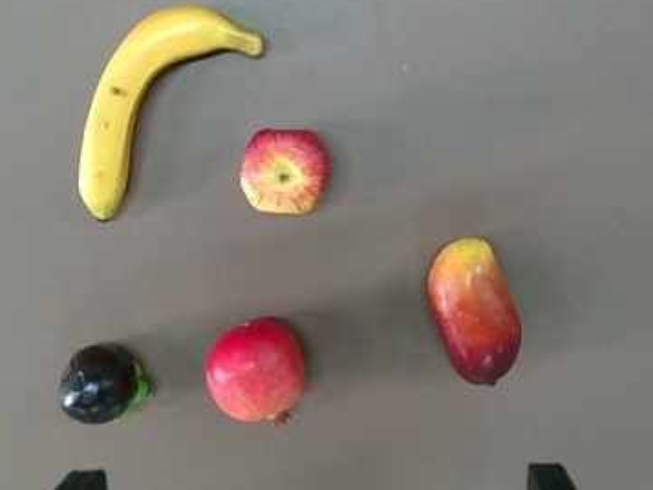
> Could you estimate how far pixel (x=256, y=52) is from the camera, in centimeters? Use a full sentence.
Along the camera's viewing axis, pixel (x=256, y=52) is 53.1 cm out.
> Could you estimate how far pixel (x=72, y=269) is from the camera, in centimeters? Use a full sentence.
Along the camera's viewing axis, pixel (x=72, y=269) is 60.4 cm out.
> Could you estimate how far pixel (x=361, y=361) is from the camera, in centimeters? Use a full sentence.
Along the camera's viewing axis, pixel (x=361, y=361) is 61.5 cm out.
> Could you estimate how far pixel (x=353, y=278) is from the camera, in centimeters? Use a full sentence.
Along the camera's viewing axis, pixel (x=353, y=278) is 59.5 cm out.
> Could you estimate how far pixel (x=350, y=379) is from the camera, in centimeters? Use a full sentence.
Along the camera's viewing axis, pixel (x=350, y=379) is 62.0 cm out.
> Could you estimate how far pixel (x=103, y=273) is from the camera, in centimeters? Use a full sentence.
Along the camera's viewing axis, pixel (x=103, y=273) is 60.3 cm out.
